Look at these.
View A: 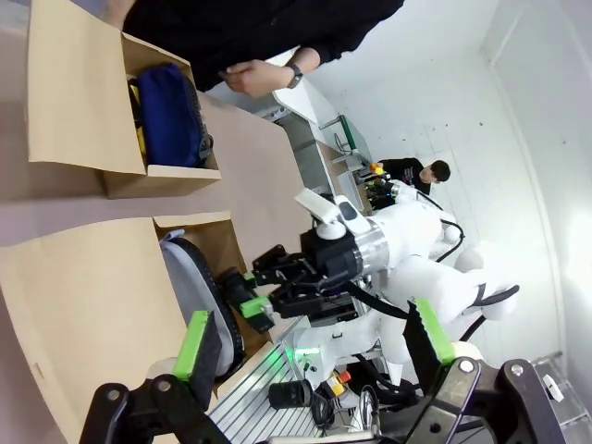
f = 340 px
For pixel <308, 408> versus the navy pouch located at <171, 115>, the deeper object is pixel <308, 408>.
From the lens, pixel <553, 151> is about 8 feet away.
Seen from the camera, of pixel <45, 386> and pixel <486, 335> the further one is pixel <486, 335>.
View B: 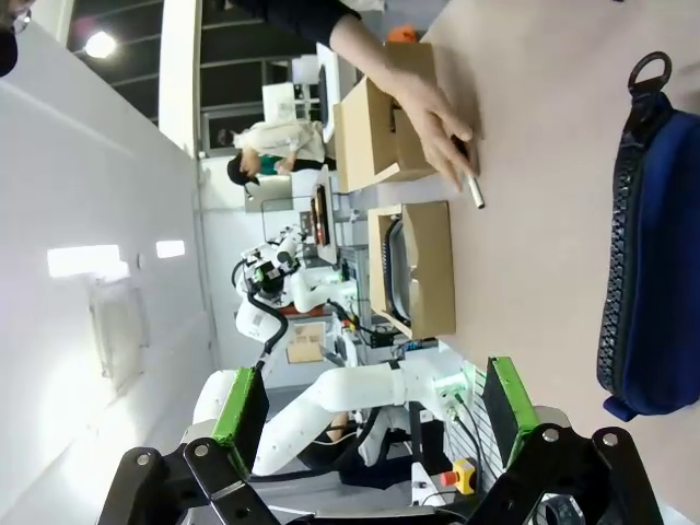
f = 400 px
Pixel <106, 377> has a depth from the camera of 8 feet.
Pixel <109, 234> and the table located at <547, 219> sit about 10 feet from each other.
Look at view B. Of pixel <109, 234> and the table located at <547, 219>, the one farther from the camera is pixel <109, 234>.
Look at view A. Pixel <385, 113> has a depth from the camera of 11 feet.
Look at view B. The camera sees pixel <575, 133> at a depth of 1 foot.
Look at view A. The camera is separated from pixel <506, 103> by 9 feet.
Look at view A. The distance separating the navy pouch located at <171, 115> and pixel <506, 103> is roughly 11 feet.
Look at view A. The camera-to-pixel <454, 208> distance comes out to 10 feet.
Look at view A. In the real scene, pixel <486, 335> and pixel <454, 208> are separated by 4 feet, point to point.
